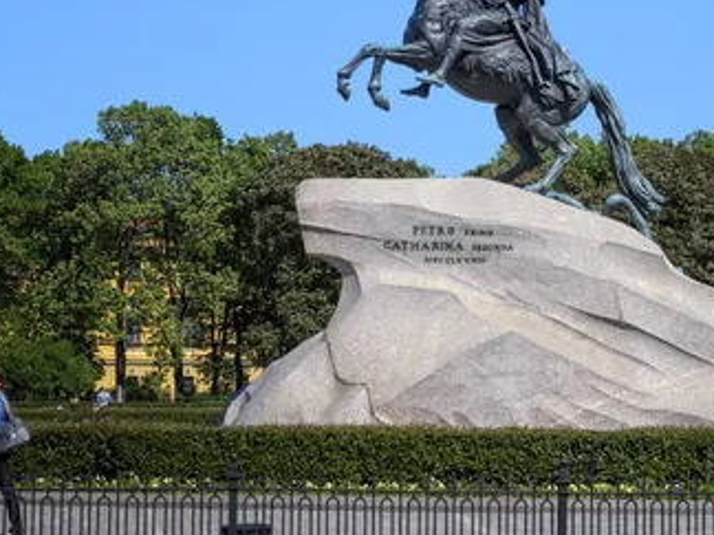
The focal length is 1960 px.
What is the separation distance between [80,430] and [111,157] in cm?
3348

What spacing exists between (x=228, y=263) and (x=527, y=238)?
3566 cm

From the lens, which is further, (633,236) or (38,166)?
(38,166)

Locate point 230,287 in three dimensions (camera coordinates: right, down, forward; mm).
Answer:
(-3687, 574, 57302)

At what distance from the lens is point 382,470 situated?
2324 cm

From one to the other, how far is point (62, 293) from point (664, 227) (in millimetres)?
17566

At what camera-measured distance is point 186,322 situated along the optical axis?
60040 mm

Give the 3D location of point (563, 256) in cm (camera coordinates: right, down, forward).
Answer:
(265, -14, 2508)

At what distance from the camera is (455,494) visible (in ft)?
53.4

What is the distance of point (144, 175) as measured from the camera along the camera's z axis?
190 feet

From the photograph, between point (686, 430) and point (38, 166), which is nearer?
point (686, 430)

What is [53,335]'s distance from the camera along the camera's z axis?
56.6m

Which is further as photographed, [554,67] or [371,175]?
[371,175]

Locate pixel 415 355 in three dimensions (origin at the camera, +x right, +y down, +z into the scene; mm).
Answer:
(738, 1112, 24709)

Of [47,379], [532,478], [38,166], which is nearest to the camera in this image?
[532,478]

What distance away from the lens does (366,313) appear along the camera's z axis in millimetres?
24991

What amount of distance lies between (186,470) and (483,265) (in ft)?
15.2

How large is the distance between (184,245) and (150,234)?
1.17 metres

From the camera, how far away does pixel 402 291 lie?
25023 millimetres

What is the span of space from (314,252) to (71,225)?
32918 millimetres

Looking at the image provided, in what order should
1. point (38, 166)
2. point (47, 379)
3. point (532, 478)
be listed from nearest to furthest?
point (532, 478) → point (47, 379) → point (38, 166)

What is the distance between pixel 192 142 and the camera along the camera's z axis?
5871cm

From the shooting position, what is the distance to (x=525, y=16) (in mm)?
26749
